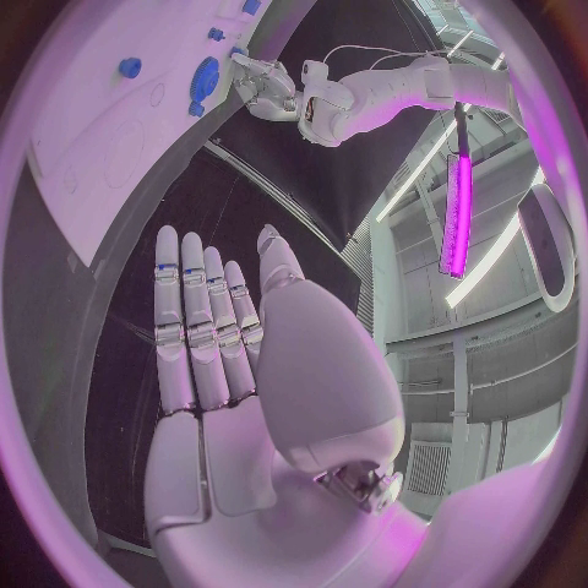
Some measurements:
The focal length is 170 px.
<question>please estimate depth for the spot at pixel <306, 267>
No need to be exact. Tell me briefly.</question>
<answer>110 centimeters.</answer>
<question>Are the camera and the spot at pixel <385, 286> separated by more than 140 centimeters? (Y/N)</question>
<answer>Y</answer>
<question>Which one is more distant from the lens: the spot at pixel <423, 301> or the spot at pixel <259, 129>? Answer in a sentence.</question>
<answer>The spot at pixel <423, 301> lies farther out.</answer>
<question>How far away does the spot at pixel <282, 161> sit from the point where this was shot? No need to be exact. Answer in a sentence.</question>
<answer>Its depth is about 108 centimeters.</answer>
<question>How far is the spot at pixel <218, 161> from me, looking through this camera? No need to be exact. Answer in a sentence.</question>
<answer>I'd estimate 84 centimeters.</answer>
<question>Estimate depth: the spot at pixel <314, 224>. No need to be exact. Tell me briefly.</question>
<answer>138 centimeters from the camera.</answer>
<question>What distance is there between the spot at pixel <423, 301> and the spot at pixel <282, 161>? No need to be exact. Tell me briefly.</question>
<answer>About 283 centimeters, straight-line.</answer>
